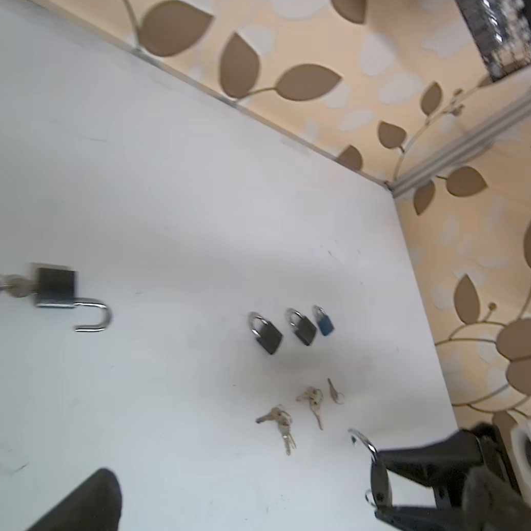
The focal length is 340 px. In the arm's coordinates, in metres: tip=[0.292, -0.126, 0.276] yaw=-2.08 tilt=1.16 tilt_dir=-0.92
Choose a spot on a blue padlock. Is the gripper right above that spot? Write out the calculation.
Blue padlock: pixel (324, 322)
Going straight down, the gripper lands at: (56, 502)
Gap right in the image ≈ 0.293 m
Gap up in the image ≈ 0.229 m
Image right, in the arm's axes = (cos(yaw), sin(yaw)) = (cos(-2.08), sin(-2.08)) = (-0.487, -0.873)
Image up, in the arm's axes = (-sin(yaw), cos(yaw)) = (0.873, -0.487)
Move = gap right × image right + gap up × image up = 0.293 × (-0.487, -0.873) + 0.229 × (0.873, -0.487) = (0.057, -0.367) m
Target = tip + move = (0.292, -0.126) + (0.057, -0.367) = (0.349, -0.493) m
Distance to move = √(0.057² + (-0.367)²) = 0.371 m
Lined up (within 0.02 m)? 0.371 ≥ 0.02, so no
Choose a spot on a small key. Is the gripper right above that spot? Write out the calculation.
Small key: pixel (313, 394)
Going straight down, the gripper lands at: (56, 502)
Gap right in the image ≈ 0.278 m
Gap up in the image ≈ 0.124 m
Image right, in the arm's axes = (cos(yaw), sin(yaw)) = (cos(-2.08), sin(-2.08)) = (-0.487, -0.873)
Image up, in the arm's axes = (-sin(yaw), cos(yaw)) = (0.873, -0.487)
Move = gap right × image right + gap up × image up = 0.278 × (-0.487, -0.873) + 0.124 × (0.873, -0.487) = (-0.027, -0.303) m
Target = tip + move = (0.292, -0.126) + (-0.027, -0.303) = (0.265, -0.429) m
Distance to move = √((-0.027)² + (-0.303)²) = 0.304 m
Lined up (within 0.02 m)? 0.304 ≥ 0.02, so no
